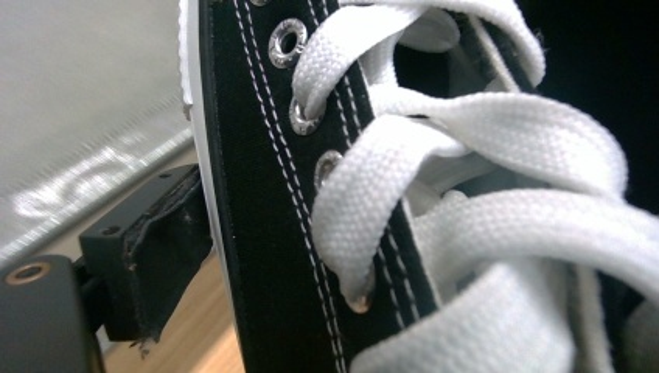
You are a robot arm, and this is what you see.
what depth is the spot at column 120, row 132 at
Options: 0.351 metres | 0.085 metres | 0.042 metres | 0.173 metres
0.351 metres
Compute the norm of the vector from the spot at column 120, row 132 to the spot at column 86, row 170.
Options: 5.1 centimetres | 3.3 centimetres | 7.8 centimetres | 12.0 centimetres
5.1 centimetres
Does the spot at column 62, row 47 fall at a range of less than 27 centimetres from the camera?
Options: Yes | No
No
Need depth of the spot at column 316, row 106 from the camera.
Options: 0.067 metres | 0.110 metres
0.067 metres
